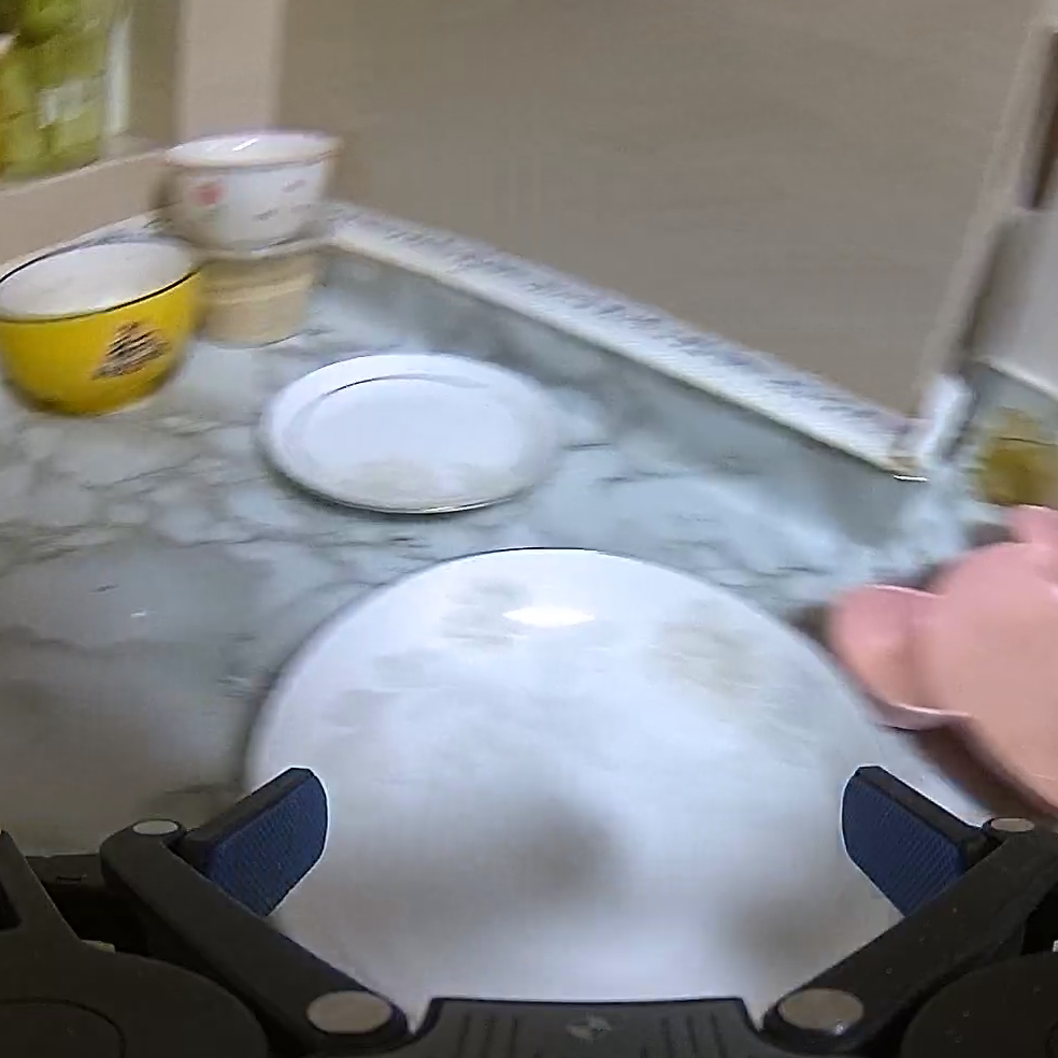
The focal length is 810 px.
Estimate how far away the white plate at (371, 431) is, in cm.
43.9
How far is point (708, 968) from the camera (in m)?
0.220
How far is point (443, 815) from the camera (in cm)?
23.9
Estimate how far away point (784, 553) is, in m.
0.401
